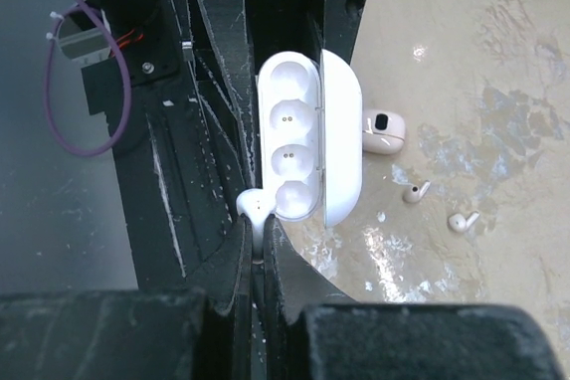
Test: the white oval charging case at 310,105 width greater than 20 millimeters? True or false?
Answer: True.
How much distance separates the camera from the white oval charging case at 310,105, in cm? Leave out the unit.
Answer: 15.0
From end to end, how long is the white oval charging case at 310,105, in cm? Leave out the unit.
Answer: 5.9
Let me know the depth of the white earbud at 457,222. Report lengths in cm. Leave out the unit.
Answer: 37.7
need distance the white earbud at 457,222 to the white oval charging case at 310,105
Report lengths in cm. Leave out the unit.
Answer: 29.2
